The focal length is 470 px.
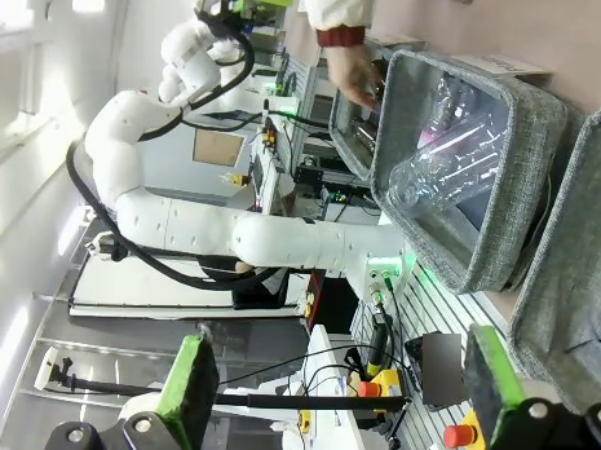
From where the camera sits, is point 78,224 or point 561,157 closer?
point 561,157

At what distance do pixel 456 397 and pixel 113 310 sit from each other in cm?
357.8

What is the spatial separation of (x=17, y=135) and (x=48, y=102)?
1.904 ft

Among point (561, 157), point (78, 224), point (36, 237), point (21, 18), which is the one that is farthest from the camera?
point (78, 224)

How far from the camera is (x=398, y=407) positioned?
805 mm

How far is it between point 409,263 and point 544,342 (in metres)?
0.637

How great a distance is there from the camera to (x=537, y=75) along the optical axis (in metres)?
0.446

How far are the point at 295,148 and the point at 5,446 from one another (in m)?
2.780

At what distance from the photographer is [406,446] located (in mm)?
846

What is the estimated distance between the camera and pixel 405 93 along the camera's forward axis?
2.116 ft

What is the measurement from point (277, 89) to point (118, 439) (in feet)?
8.184

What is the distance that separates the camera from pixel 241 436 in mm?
3007

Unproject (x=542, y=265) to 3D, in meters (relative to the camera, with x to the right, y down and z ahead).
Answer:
(0.195, 0.034, 0.344)

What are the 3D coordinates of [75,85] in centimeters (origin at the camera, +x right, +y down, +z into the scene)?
(-205.2, -124.3, 379.6)

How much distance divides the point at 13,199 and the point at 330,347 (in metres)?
2.701

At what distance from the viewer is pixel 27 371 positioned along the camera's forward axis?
3089 mm

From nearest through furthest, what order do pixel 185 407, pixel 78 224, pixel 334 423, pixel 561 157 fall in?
1. pixel 185 407
2. pixel 561 157
3. pixel 334 423
4. pixel 78 224

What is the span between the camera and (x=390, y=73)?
62.2 cm

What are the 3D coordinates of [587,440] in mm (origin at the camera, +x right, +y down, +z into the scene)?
(64, 49, 84)

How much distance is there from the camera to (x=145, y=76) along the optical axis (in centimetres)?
518.6

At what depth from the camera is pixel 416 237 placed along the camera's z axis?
57.4 centimetres

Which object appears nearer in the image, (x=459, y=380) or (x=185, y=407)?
(x=185, y=407)

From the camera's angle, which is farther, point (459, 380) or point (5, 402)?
point (5, 402)
